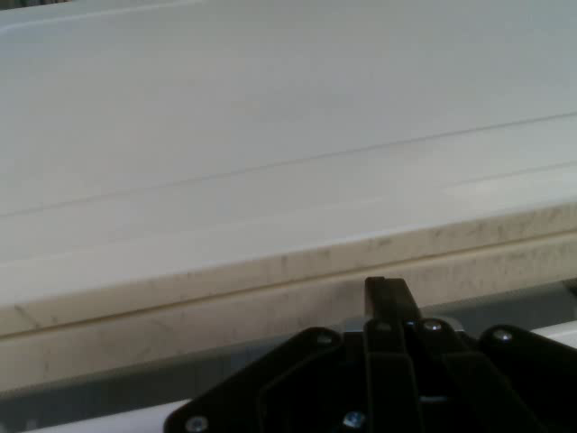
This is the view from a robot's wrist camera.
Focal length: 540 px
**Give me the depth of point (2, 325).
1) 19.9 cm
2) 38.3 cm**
1) 19.9 cm

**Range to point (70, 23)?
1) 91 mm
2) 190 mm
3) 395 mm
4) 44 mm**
3) 395 mm

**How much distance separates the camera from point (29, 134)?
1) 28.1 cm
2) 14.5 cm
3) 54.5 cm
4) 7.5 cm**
1) 28.1 cm

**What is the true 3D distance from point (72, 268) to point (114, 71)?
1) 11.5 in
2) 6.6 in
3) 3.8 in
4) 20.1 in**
2) 6.6 in

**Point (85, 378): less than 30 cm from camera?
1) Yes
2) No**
1) Yes

